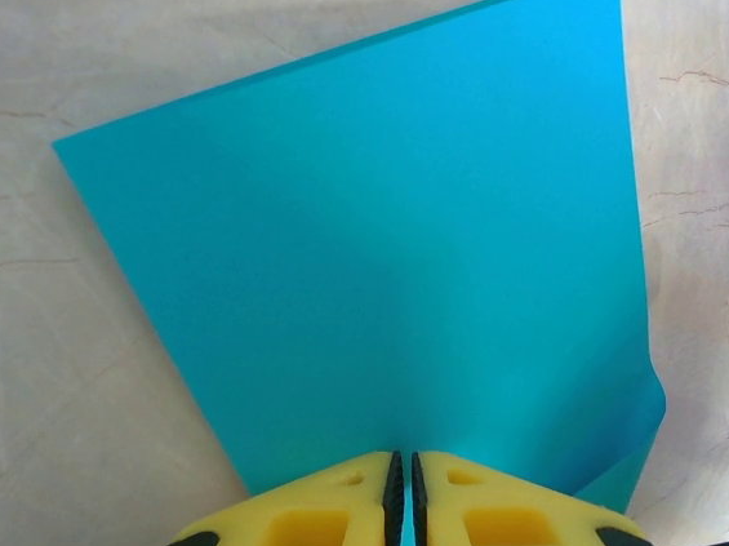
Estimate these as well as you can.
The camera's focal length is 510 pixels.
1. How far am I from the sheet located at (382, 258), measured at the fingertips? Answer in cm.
Approx. 4.1 cm
